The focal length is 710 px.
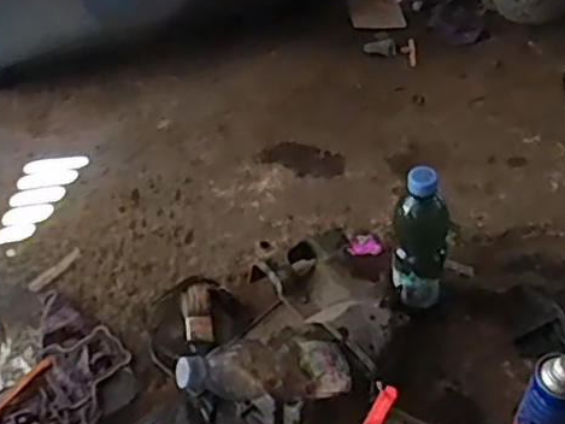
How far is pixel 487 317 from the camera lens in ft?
3.06

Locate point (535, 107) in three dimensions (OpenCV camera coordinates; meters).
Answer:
(0.435, -0.179, 1.180)

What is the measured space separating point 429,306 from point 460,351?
0.221 ft

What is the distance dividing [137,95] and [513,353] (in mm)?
814

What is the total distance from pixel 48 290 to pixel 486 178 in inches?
25.95

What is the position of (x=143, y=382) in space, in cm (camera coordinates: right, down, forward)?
(-16.7, 20.7, 88.4)

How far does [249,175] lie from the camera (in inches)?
44.12

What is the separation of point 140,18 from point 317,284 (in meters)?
0.70

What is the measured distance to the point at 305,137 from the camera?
1160mm

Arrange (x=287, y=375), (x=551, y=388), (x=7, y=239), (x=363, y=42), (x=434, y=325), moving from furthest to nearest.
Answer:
(x=363, y=42)
(x=7, y=239)
(x=434, y=325)
(x=287, y=375)
(x=551, y=388)

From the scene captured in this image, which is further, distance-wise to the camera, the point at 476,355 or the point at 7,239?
the point at 7,239

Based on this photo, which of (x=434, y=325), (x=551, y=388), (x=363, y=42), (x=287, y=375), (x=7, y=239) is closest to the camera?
(x=551, y=388)

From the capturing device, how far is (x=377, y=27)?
54.54 inches

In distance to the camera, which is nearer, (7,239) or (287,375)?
(287,375)

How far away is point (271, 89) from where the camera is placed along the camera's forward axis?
4.122ft

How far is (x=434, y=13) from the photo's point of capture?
1.38 metres

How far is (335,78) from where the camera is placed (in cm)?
125.8

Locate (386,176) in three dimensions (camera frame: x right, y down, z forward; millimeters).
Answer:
(165, -56, 1100)

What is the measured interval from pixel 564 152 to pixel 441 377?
0.46m

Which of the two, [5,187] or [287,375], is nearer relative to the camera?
[287,375]

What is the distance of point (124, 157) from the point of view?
3.836 feet

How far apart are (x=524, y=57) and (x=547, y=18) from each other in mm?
131

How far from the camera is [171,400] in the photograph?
87.1 centimetres
